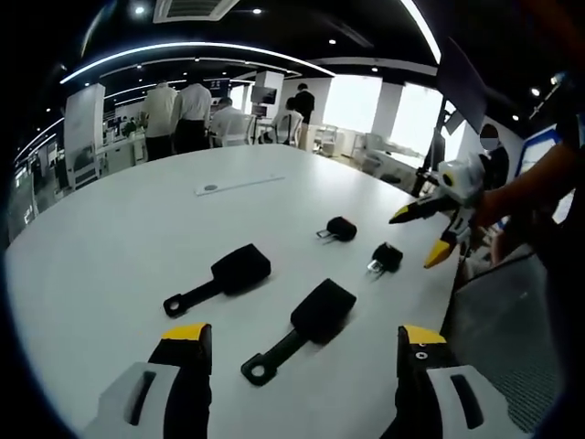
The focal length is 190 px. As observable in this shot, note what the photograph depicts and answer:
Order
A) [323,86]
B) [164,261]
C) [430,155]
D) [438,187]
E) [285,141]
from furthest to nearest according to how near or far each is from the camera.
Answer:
[323,86]
[285,141]
[430,155]
[438,187]
[164,261]

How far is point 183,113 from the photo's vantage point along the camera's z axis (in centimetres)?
159.2

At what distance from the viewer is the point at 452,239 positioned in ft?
0.753

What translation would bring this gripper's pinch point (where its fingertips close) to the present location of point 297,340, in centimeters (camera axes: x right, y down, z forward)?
(-0.8, 6.2, 7.9)

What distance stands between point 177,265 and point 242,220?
0.540ft

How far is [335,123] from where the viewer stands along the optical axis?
4.275m

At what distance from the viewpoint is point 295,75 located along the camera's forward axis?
4.365 metres

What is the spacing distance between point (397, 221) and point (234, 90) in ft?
21.294

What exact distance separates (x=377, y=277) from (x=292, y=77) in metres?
6.454

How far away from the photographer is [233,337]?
18.8cm

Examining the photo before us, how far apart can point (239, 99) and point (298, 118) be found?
3680 mm

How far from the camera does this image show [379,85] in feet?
10.396

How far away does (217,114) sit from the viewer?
2.052m

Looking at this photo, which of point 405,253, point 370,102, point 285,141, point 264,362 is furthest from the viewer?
point 370,102

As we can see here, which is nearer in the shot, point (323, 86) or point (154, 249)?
point (154, 249)

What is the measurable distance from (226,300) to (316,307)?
0.116 metres

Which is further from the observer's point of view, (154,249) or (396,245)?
(396,245)

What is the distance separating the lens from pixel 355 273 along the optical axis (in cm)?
30.5

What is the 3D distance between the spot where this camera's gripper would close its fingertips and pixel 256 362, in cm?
10.3

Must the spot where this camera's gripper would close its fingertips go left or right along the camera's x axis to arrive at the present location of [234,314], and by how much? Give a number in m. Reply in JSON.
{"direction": "left", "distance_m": 0.085}

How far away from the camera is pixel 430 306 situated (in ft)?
0.833

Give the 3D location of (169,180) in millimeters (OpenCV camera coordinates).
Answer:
(-438, -176, 517)

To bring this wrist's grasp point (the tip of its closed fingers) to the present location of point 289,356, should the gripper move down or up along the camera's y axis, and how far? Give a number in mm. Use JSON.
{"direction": "down", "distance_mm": 75}

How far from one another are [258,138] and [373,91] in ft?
9.714

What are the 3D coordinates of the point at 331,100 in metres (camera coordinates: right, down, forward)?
(0.781, -3.456, 4.104)

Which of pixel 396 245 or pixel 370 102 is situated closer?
pixel 396 245

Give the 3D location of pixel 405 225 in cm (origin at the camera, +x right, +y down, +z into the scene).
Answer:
(28.6, -2.2, 47.6)
